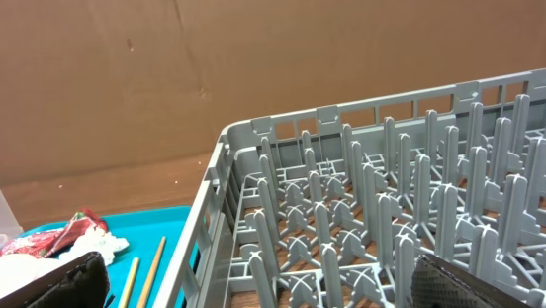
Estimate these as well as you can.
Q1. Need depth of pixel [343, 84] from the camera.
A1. Approx. 57.3cm.

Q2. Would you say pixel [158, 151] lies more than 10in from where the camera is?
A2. Yep.

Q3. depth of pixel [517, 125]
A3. Approx. 40.6cm.

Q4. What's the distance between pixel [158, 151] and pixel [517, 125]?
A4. Approx. 58.3cm.

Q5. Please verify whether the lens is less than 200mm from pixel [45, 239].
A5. Nope.

